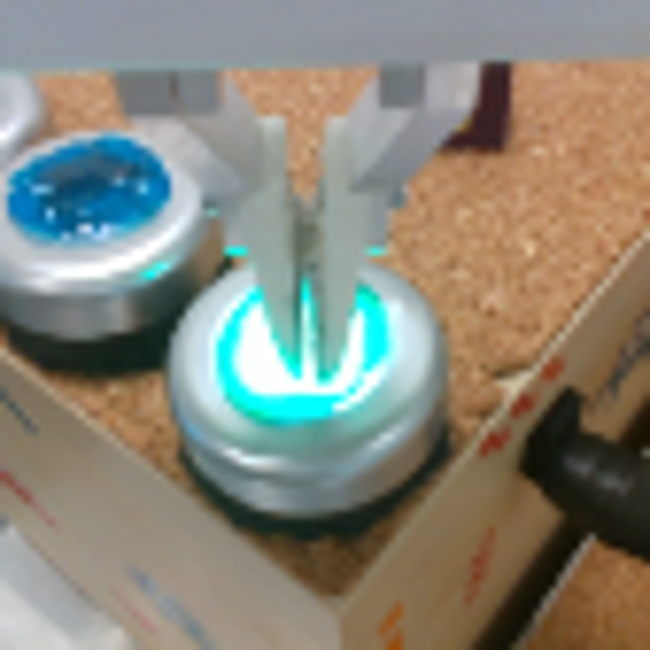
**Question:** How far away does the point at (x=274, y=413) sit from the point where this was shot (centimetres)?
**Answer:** It's about 17.5 centimetres away.

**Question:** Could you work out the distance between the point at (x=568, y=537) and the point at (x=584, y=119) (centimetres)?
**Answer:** I'd say 27.5 centimetres.

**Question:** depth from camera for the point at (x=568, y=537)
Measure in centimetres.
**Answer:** It's 47.7 centimetres away.

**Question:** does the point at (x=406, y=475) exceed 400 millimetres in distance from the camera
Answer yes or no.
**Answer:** no

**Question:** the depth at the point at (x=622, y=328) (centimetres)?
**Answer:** Around 29.9 centimetres.

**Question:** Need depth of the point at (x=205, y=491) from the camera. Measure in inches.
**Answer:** The point at (x=205, y=491) sits about 8.1 inches away.

